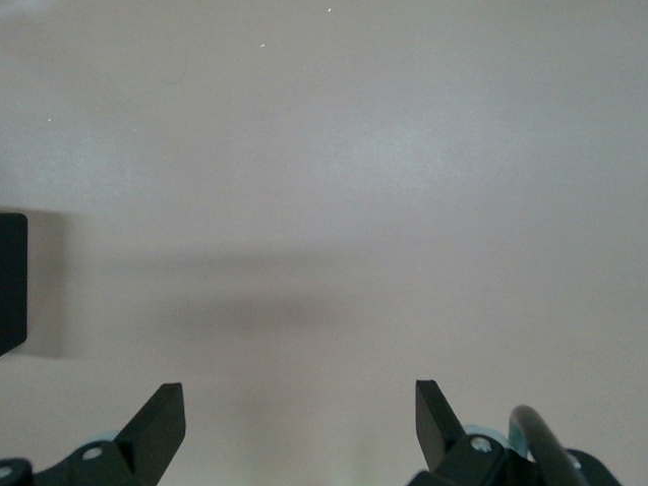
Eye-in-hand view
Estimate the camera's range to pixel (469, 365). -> 64.7 centimeters.
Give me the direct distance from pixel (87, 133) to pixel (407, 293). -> 57.4 centimeters.
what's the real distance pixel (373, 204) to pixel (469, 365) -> 31.0 centimeters.
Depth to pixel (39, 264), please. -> 65.9 centimeters.
